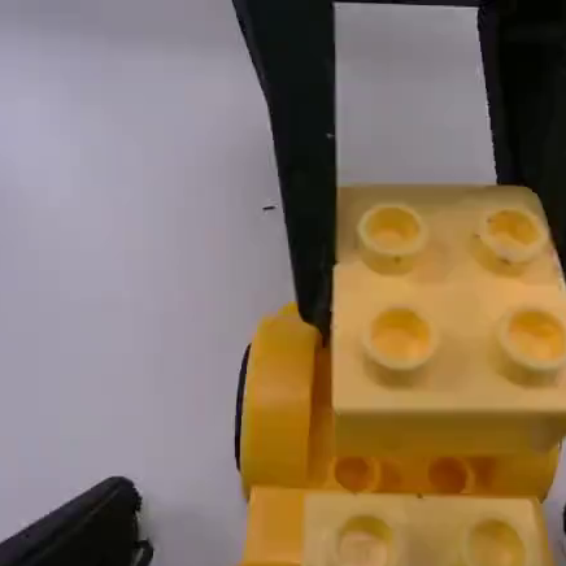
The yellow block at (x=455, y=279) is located 49 mm from the end effector's fingertips.
